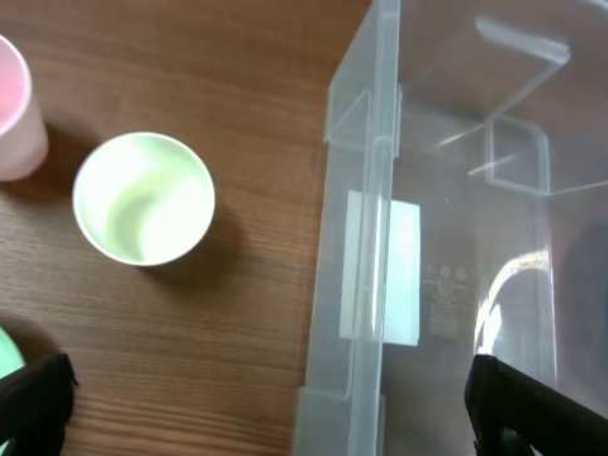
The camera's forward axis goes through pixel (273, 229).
Give the coordinates of the cup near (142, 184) relative to where the fingertips meet when the gripper is closed, in centimeters, camera axes x right, y up, z backward.

(-9.2, 6.6, -20.2)

